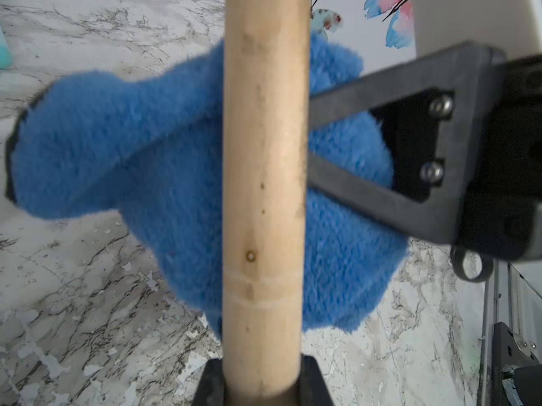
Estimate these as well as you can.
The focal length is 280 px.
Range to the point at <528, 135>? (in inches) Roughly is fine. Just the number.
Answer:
3
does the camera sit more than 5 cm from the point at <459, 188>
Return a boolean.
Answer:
True
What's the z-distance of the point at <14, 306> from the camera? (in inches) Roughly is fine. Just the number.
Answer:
6
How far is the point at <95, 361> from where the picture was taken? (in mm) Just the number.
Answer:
160
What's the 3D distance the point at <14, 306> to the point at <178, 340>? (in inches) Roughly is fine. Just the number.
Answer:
4
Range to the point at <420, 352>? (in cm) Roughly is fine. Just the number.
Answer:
31
